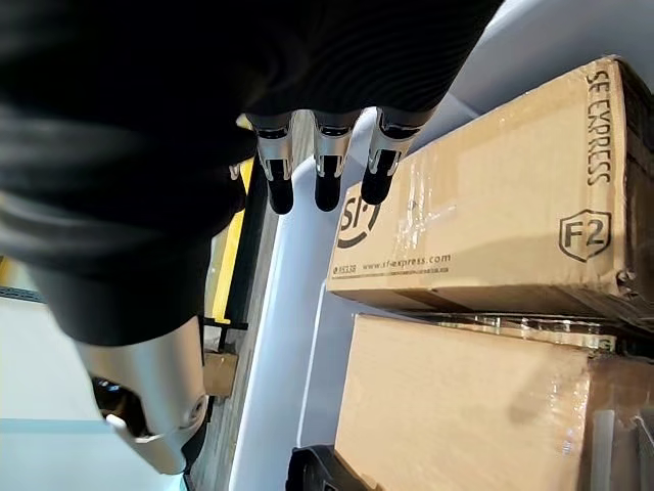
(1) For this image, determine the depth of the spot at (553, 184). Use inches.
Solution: Approximately 7.5 in.
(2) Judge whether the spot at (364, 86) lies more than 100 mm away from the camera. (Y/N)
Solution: N.
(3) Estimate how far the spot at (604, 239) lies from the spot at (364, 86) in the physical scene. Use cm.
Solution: Approximately 15.8 cm.
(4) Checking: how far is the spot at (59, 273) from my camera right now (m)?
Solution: Approximately 0.054 m.
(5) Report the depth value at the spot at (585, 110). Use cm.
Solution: Approximately 18.4 cm.
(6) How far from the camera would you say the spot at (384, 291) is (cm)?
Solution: Approximately 28.8 cm.
